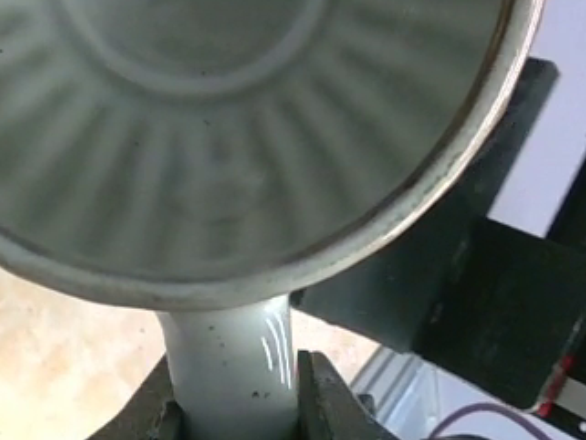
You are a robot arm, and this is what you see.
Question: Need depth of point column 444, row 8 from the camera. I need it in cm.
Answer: 10.5 cm

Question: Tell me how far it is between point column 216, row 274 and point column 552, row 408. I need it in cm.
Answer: 16.6 cm

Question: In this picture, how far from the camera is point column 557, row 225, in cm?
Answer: 25.3 cm

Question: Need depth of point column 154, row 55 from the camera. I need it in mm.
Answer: 114 mm

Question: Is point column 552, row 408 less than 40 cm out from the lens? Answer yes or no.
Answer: yes

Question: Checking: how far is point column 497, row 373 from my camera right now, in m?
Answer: 0.234 m

